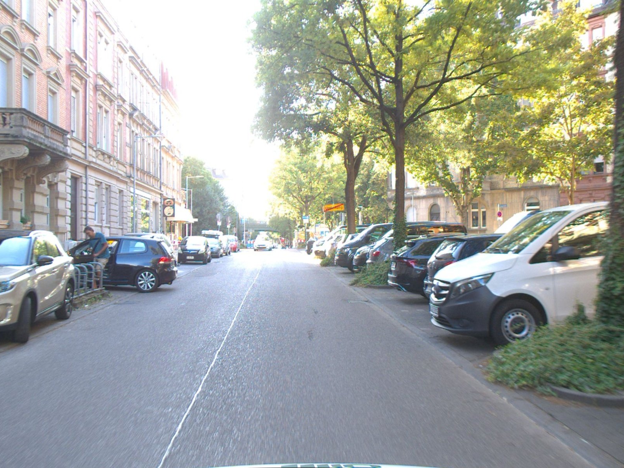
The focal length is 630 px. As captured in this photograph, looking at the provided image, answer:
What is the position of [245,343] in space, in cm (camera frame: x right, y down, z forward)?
(-94, 147, 889)

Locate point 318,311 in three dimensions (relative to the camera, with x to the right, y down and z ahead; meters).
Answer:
(0.12, 1.50, 12.76)

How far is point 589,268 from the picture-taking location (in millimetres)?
8194

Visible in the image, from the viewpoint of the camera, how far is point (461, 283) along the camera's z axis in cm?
856

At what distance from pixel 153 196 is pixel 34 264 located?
122 feet

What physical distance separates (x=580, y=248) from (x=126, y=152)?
111 ft

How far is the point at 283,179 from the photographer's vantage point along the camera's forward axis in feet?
234

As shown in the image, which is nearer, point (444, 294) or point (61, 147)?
point (444, 294)

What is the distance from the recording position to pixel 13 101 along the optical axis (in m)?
21.3

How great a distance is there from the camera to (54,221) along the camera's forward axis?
85.6 feet

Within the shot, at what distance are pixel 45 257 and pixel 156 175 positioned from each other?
3915 centimetres

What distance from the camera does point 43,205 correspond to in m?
24.4

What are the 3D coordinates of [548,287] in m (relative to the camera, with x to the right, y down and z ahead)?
(2.88, 0.62, 7.75)

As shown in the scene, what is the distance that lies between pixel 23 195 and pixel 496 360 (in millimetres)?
20483

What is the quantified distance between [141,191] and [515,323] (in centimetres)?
3696

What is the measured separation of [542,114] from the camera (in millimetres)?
25603

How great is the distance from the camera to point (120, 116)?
120 feet

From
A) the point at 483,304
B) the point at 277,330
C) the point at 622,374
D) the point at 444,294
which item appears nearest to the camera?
the point at 622,374

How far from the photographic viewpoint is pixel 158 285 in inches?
683

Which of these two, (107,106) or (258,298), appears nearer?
(258,298)

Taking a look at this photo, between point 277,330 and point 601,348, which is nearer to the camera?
point 601,348

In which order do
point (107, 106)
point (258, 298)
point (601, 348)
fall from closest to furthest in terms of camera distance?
1. point (601, 348)
2. point (258, 298)
3. point (107, 106)

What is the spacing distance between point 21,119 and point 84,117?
10438 millimetres
